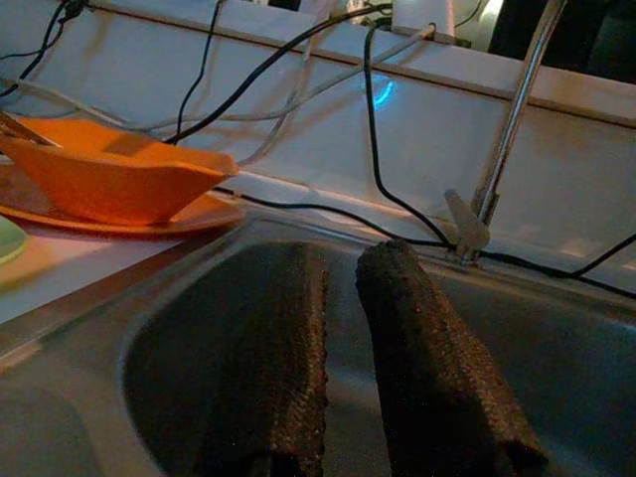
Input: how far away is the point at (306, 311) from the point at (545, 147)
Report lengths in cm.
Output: 48.9
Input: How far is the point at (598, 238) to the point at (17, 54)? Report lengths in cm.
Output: 78.0
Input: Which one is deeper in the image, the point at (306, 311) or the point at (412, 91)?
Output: point at (412, 91)
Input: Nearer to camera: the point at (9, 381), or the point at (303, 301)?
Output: point at (303, 301)
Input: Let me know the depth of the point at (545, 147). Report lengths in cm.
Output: 46.6
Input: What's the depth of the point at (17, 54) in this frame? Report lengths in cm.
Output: 52.9
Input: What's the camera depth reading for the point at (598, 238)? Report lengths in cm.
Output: 48.5
